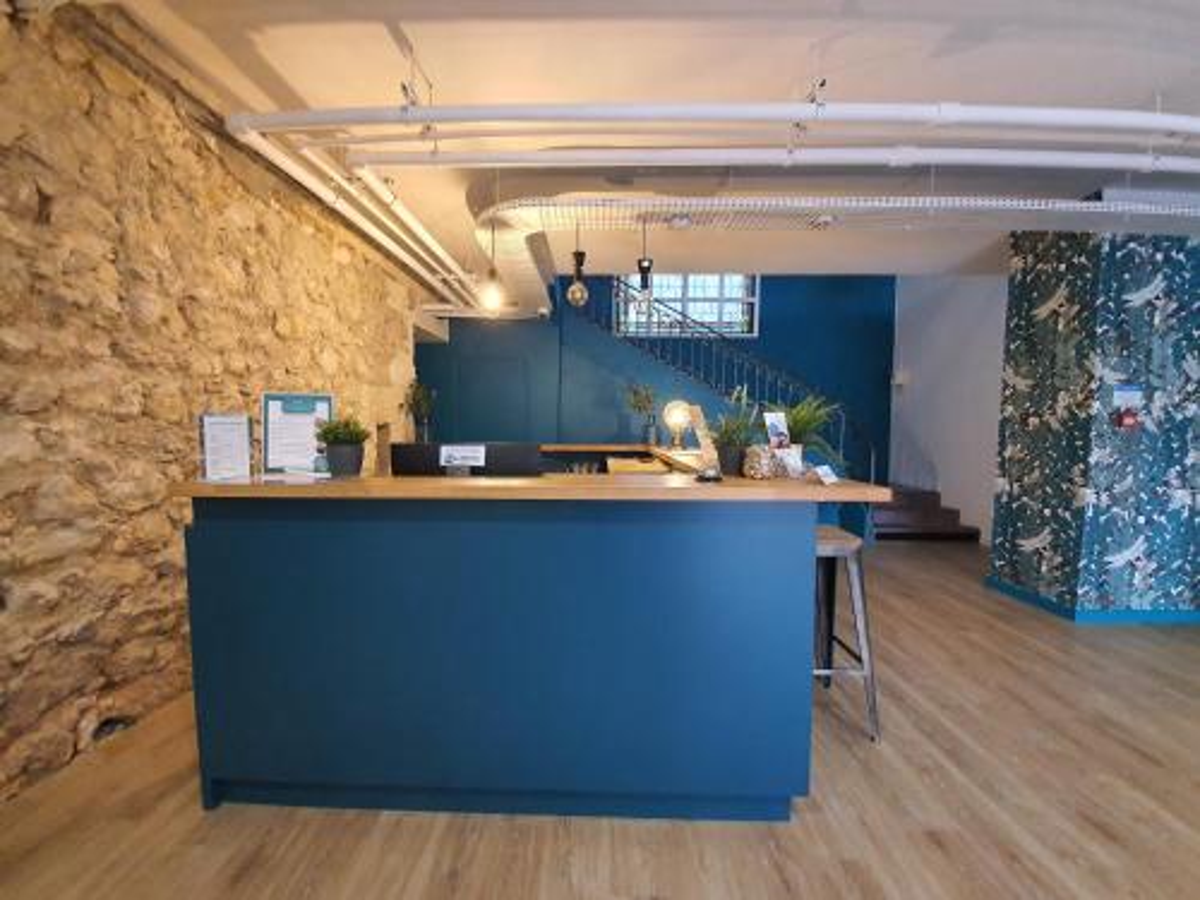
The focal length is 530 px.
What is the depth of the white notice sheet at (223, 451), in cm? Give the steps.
Edge pixels: (226, 413), (226, 481)
Physical size ≈ 24.3 cm
Size in the image = 481 - 413 = 68 px
Depth = focal length * physical size / size in the image = 530 * 24.3 / 68 = 189.4 cm
